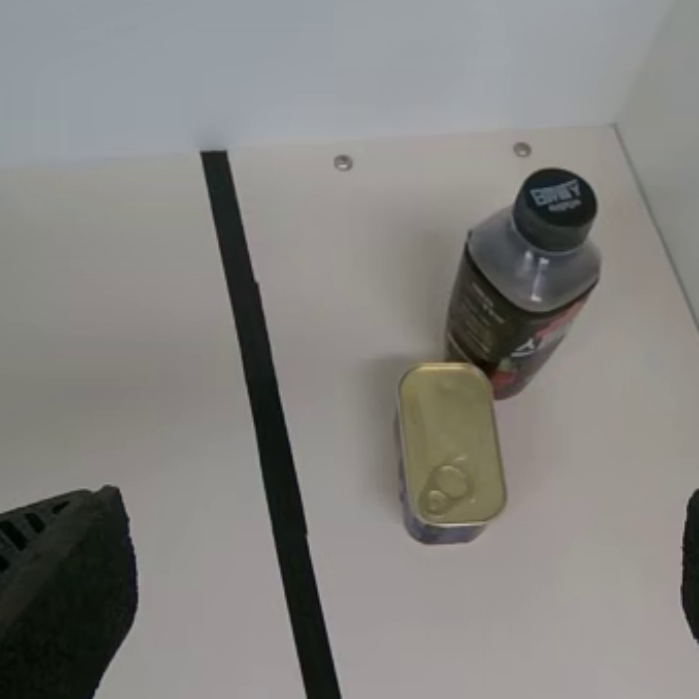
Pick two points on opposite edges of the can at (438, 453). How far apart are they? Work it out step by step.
Physical size ≈ 5.7 cm
Edges: (399, 456), (498, 449)
Size in pixels = √((498 − 399)² + (456 − 449)²) = 99 px
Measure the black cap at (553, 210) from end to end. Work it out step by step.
Physical size ≈ 4.1 cm
Edges: (536, 246), (572, 174)
Size in pixels = √((572 − 536)² + (246 − 174)²) = 80 px
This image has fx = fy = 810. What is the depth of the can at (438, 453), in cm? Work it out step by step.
Distance from the camera = focal length × physical size ÷ size in pixels = 810 × 5.7 ÷ 99 = 46.6 cm
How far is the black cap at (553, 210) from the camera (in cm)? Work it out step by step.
Distance from the camera = focal length × physical size ÷ size in pixels = 810 × 4.1 ÷ 80 = 41.5 cm
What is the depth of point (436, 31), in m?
0.53
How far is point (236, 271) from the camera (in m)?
0.54
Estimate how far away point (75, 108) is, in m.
0.51
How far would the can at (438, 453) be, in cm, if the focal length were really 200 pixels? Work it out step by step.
Distance from the camera = focal length × physical size ÷ size in pixels = 200 × 5.7 ÷ 99 = 11.5 cm
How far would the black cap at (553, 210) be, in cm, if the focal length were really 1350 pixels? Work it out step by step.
Distance from the camera = focal length × physical size ÷ size in pixels = 1350 × 4.1 ÷ 80 = 69.2 cm
